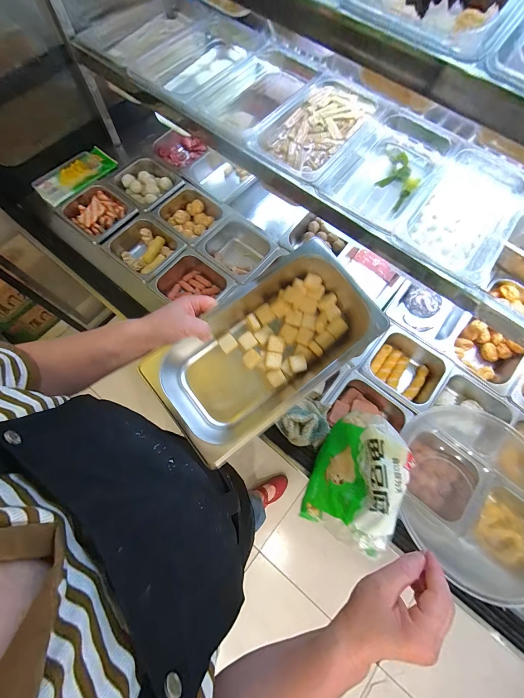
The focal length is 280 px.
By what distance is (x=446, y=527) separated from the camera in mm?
549

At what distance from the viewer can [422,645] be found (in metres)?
0.236

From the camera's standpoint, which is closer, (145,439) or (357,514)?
(145,439)

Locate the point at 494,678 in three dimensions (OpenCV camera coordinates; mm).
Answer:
(1006, 1425, 1189)

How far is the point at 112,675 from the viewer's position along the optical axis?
15.9cm

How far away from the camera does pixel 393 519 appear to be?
403mm

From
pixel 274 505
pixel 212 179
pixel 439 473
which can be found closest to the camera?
pixel 439 473

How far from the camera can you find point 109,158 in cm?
85.6

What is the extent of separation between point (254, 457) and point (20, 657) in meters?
1.306

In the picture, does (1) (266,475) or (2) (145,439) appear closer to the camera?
(2) (145,439)

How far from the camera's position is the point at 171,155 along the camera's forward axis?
3.133ft

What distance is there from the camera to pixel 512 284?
74.4cm

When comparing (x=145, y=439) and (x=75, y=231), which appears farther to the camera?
(x=75, y=231)

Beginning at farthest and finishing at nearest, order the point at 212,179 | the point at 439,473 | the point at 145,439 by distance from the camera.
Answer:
1. the point at 212,179
2. the point at 439,473
3. the point at 145,439

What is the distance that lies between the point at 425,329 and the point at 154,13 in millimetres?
1160

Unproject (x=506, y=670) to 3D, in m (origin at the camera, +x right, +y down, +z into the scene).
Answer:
(1.045, 1.376, 1.177)

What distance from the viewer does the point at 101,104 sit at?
90.4cm

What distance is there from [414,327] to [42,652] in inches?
33.80

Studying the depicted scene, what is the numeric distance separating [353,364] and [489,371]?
37.0cm

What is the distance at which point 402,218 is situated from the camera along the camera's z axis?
51.0cm

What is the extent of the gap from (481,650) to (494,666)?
56 millimetres

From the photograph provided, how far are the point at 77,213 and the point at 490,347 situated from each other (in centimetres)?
121.7

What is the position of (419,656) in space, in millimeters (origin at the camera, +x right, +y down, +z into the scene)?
(135, 265, 237)
